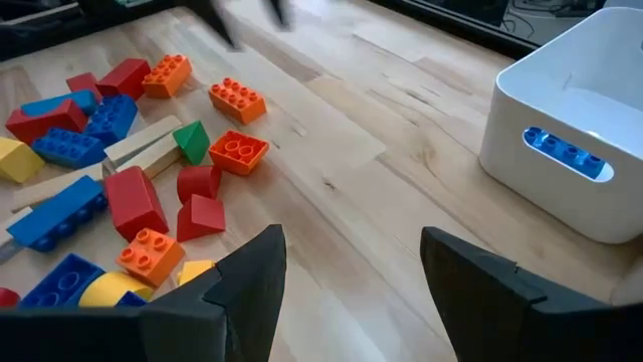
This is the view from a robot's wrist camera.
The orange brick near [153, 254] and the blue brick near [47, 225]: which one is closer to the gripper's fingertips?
The orange brick
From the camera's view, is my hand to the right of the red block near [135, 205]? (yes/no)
Yes
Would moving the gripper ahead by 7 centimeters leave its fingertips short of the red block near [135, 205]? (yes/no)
Yes
